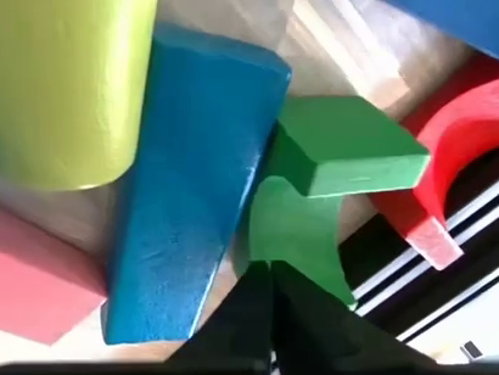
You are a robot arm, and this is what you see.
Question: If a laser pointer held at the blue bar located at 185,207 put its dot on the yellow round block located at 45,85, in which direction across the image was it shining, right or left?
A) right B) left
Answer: B

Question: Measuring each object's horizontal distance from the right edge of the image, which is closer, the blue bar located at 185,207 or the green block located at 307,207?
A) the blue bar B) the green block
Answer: B

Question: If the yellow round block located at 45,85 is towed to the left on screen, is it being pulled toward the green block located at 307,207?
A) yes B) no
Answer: B

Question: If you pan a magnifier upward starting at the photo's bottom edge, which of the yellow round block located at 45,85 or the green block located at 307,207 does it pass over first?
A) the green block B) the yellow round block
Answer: A

